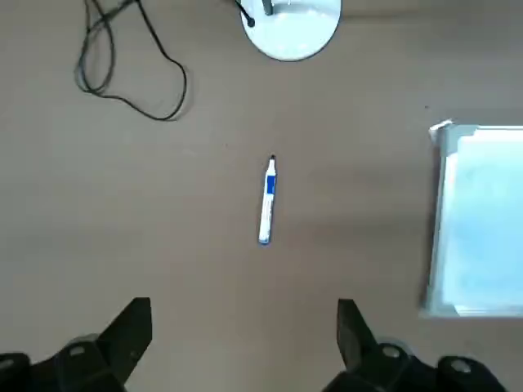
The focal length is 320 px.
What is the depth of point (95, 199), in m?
0.491
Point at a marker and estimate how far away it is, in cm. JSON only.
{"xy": [270, 188], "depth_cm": 48.0}
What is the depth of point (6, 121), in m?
0.475
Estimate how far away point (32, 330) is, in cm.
52.5
